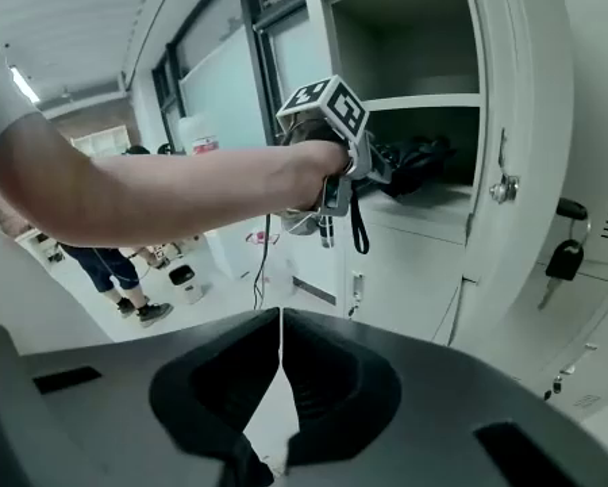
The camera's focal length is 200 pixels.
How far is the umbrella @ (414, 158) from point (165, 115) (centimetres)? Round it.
379 centimetres
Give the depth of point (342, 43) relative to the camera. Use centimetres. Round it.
29 centimetres
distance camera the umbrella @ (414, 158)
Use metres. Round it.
0.32 metres
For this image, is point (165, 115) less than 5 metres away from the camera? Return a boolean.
true
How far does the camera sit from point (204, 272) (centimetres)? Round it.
186 centimetres
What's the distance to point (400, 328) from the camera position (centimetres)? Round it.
51 centimetres
